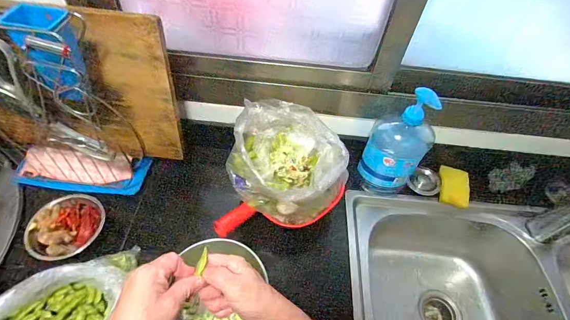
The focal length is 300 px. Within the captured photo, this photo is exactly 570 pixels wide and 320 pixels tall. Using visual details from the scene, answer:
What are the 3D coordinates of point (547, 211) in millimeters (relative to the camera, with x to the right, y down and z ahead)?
(601, 119, 694)

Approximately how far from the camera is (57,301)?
1.686ft

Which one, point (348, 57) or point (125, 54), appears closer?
point (125, 54)

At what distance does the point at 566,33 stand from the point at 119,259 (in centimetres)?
106.3

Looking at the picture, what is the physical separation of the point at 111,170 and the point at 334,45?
0.523m

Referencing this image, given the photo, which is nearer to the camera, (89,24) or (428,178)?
(89,24)

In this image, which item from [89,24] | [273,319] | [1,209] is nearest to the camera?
[273,319]

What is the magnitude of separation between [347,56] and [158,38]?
331 millimetres

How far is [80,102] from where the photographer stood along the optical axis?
500mm

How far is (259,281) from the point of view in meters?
0.382

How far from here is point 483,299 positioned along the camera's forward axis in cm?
76.1

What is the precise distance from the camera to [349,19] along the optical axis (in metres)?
0.528

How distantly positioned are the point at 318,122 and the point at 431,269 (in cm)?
55.8

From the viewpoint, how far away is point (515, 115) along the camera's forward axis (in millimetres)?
862

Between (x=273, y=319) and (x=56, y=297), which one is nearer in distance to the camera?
(x=273, y=319)

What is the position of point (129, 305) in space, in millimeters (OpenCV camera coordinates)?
(-158, 148, 311)

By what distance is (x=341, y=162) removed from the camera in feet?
1.660

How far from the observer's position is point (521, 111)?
846 millimetres

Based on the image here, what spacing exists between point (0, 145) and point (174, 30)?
1.453ft

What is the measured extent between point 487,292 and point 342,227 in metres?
0.443

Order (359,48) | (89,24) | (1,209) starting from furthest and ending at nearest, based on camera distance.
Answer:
1. (1,209)
2. (359,48)
3. (89,24)

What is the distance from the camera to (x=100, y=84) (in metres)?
0.544

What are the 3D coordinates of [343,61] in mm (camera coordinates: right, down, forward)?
(113, -188, 579)
